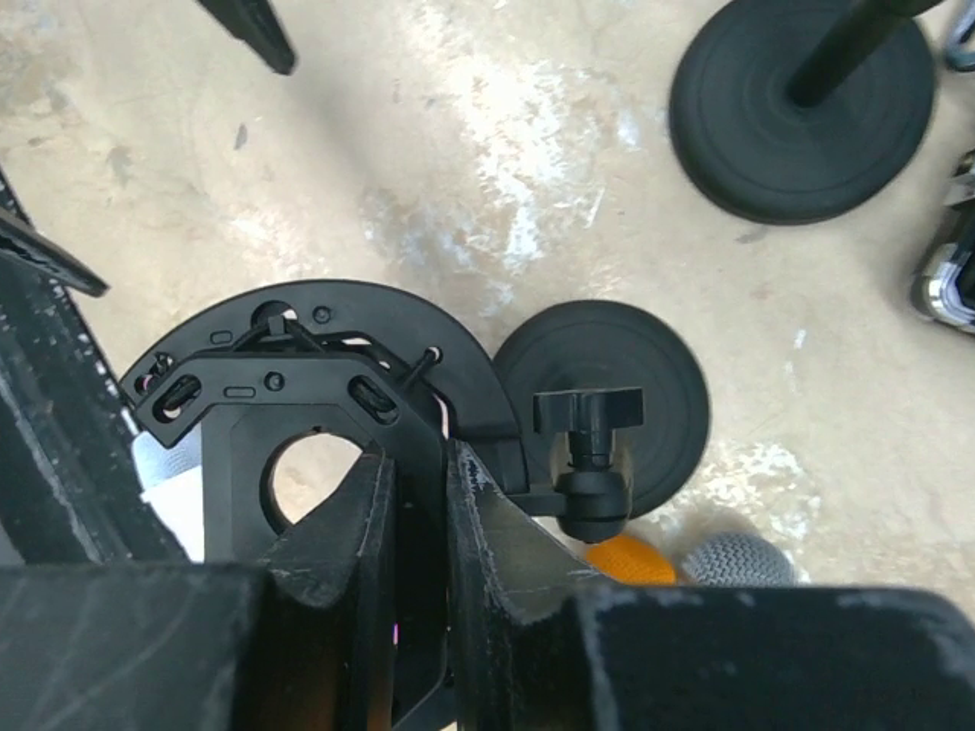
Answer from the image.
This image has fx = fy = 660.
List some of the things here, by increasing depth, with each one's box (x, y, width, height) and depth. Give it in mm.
- silver mesh microphone: [681, 533, 116, 53]; 287 mm
- black round base stand: [669, 0, 269, 224]; 292 mm
- orange ball: [585, 535, 91, 50]; 295 mm
- black round base stand: [494, 300, 216, 218]; 319 mm

